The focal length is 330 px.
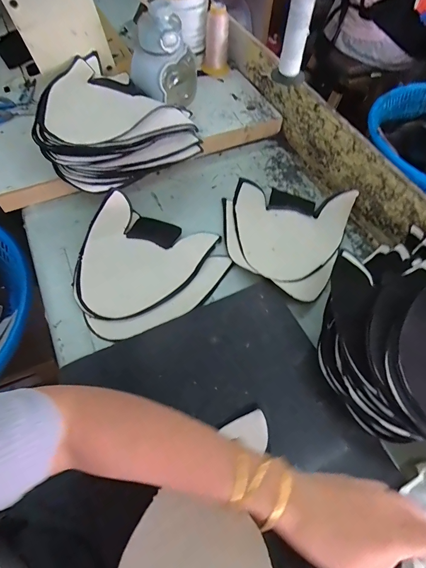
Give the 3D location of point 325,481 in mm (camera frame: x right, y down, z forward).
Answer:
(94, 166, 275)

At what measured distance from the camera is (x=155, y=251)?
50.9cm

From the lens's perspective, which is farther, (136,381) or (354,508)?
(136,381)

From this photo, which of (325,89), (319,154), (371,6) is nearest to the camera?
(319,154)

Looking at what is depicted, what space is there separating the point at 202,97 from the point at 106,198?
0.310m

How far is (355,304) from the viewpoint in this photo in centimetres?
39.9

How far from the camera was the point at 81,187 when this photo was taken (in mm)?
525

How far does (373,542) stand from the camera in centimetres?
24.1

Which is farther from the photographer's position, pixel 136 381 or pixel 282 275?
pixel 282 275

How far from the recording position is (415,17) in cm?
133.2

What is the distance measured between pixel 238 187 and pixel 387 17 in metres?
1.234

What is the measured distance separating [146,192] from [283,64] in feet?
1.076

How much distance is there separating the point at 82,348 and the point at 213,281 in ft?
0.680

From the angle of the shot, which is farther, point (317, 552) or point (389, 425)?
point (389, 425)

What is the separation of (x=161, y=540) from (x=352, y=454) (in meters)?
0.211

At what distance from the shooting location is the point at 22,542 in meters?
0.369

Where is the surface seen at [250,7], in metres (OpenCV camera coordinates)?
(0.212, -1.547, 1.839)

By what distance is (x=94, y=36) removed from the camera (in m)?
0.595

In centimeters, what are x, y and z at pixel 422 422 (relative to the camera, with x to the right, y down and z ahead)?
(19.5, 12.8, 30.5)

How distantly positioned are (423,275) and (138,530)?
0.445 m

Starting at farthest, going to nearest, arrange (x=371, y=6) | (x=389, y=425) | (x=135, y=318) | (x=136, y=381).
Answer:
1. (x=371, y=6)
2. (x=135, y=318)
3. (x=136, y=381)
4. (x=389, y=425)

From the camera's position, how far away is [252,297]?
1.472ft

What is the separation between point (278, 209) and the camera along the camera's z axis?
1.877 feet
